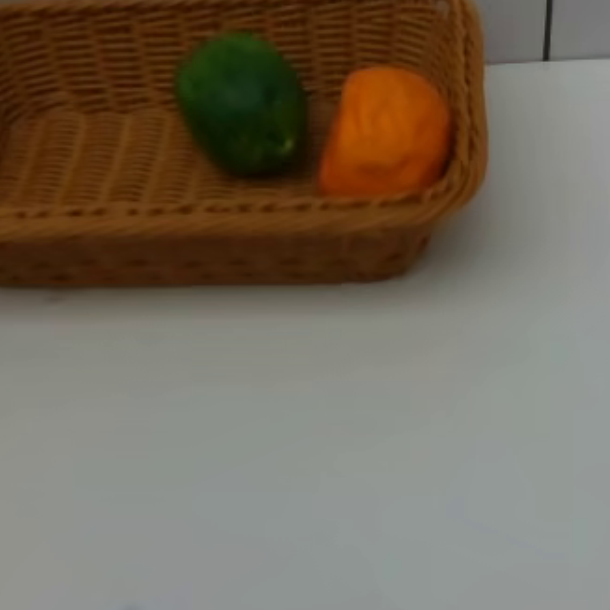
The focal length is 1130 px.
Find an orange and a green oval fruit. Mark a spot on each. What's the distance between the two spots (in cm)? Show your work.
Orange: at (392, 127), depth ≈ 55.9 cm
Green oval fruit: at (243, 99), depth ≈ 59.9 cm
Difference in the image plane ≈ 7.9 cm
Depth difference = 59.9 - 55.9 = 4.0 cm
Distance = √(difference in the image plane² + depth difference²) = √(7.9² + 4.0²) = 8.9 cm
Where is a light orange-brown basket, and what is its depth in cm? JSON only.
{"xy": [32, 155], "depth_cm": 66.6}
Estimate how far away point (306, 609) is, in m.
0.450
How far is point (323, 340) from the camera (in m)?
0.551
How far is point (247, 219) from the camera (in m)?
0.522
